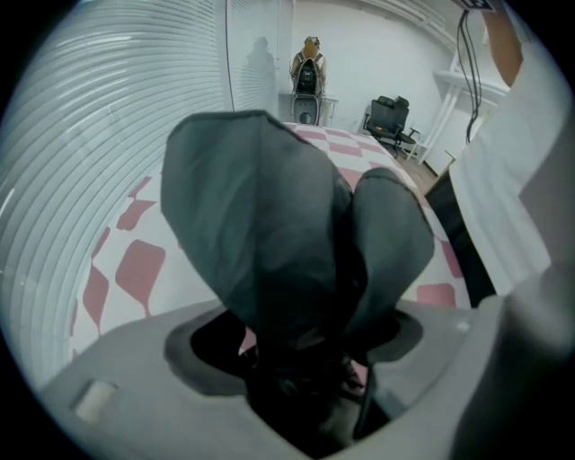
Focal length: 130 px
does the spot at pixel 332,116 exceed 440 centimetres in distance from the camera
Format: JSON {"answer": false}
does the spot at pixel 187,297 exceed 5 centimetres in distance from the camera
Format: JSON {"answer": true}
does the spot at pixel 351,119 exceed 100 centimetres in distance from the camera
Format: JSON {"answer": true}
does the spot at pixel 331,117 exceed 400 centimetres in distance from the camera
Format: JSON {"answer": false}
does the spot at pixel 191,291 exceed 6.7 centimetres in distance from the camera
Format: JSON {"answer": true}
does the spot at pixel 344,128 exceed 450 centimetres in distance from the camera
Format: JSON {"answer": false}
